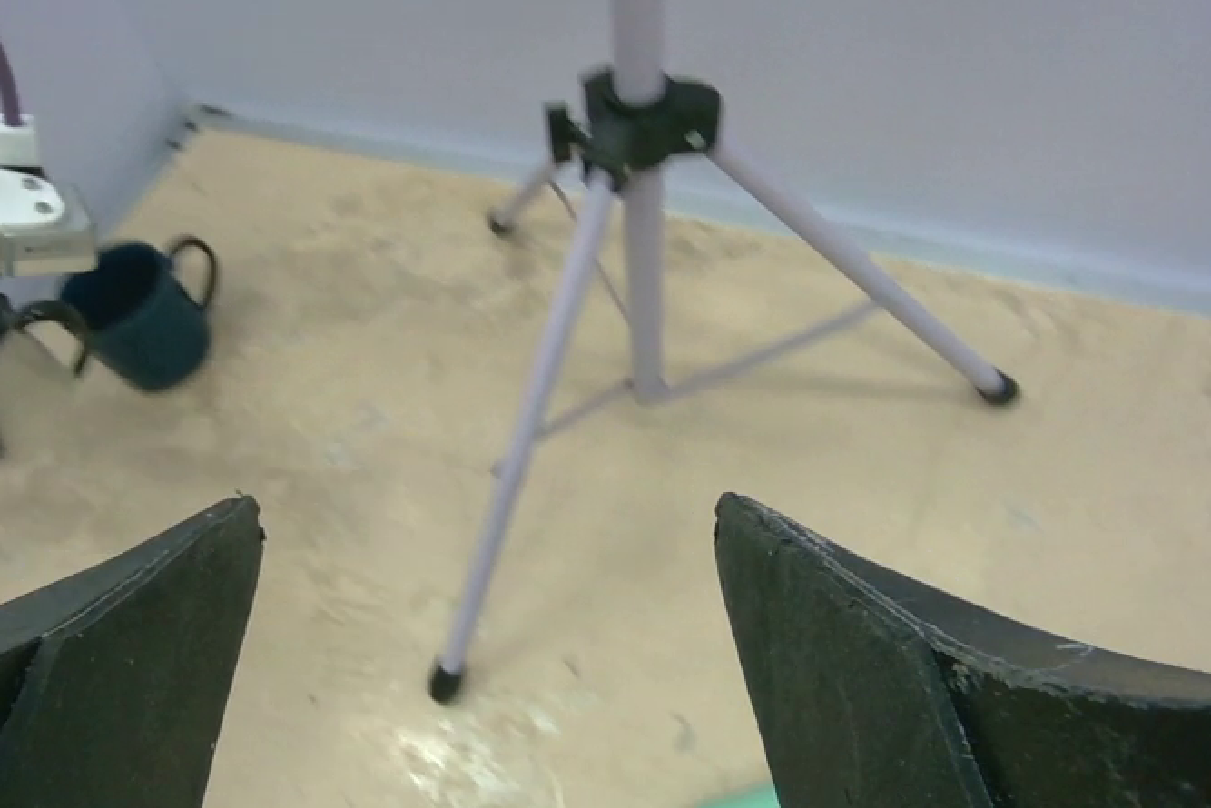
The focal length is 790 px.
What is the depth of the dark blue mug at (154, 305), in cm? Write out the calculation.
Physical size ≈ 11.3 cm
Edges: (118, 245), (194, 371)
Apparent size = sqrt((194 - 118)^2 + (371 - 245)^2) = 147 px
Distance = focal length * physical size / apparent size = 790 * 11.3 / 147 = 60.7 cm
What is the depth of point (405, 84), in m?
0.679
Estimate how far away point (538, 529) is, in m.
0.507
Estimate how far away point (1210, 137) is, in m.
0.442
